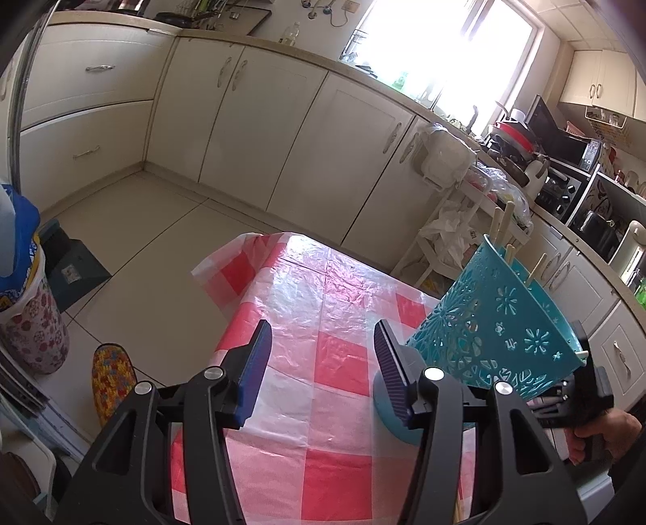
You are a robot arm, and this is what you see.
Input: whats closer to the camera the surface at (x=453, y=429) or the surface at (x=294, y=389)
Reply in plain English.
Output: Should be the surface at (x=453, y=429).
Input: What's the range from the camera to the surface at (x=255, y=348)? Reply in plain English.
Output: 92 millimetres or so.
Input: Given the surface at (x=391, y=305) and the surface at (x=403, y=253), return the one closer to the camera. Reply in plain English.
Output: The surface at (x=391, y=305) is closest.
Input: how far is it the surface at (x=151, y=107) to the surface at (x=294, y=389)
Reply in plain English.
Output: They're about 1308 millimetres apart.
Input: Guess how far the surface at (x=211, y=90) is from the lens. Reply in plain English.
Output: That's 791 millimetres.
